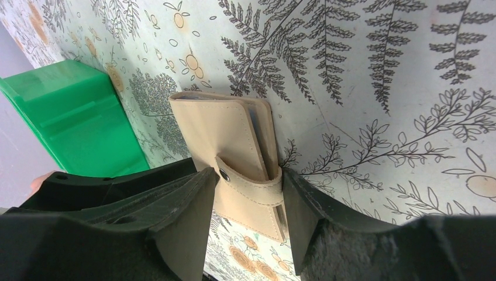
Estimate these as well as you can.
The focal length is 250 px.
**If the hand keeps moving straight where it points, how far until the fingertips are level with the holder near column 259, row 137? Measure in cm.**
1.0

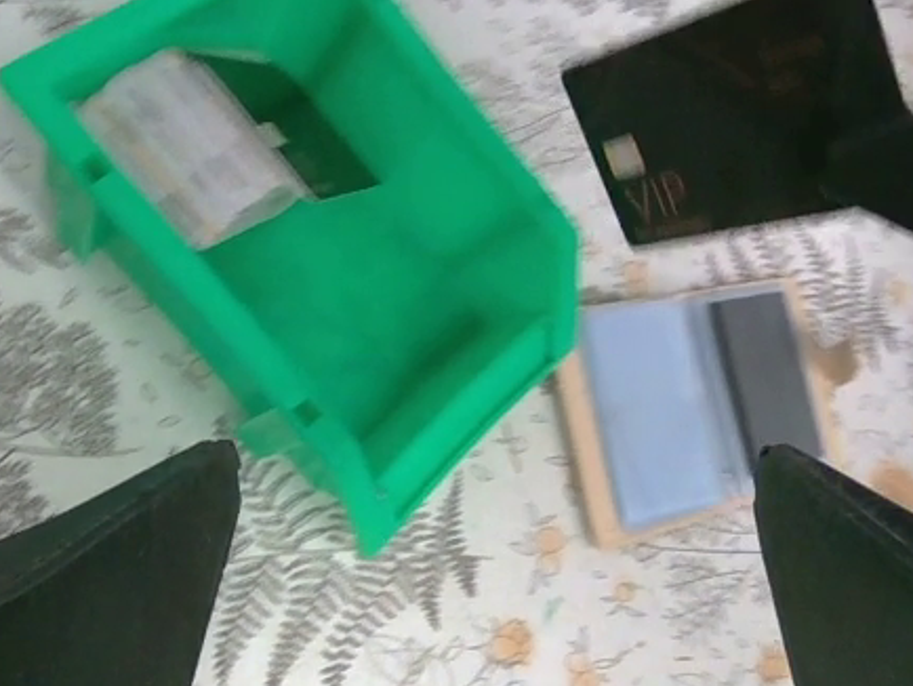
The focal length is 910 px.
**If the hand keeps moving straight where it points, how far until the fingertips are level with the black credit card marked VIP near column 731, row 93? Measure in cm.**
9.2

